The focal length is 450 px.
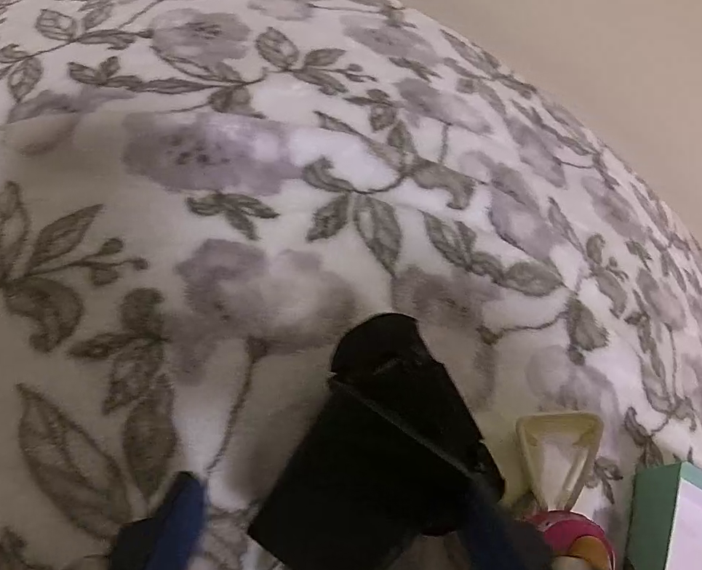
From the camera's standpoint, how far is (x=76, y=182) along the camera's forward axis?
0.502ft

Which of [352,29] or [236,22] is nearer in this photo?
[236,22]

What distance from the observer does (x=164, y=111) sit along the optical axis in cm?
18.6

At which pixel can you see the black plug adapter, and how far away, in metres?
(365, 469), 0.103 metres

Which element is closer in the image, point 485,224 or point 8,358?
point 8,358

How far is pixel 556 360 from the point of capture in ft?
0.657

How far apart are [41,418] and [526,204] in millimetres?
261

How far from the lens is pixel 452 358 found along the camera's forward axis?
17.8cm

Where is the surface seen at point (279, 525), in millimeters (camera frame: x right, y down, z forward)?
(-19, 63, 104)

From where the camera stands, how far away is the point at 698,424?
23.0 centimetres

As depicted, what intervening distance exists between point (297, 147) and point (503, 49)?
274 mm

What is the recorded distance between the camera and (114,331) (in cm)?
13.3

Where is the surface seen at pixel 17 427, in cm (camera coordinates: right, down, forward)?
(-10.4, 4.0, 10.6)

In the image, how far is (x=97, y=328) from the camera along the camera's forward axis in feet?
0.432

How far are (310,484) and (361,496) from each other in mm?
13

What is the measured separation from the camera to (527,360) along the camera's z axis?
193 millimetres

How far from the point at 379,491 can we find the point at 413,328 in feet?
0.179

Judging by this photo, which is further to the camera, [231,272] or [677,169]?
[677,169]
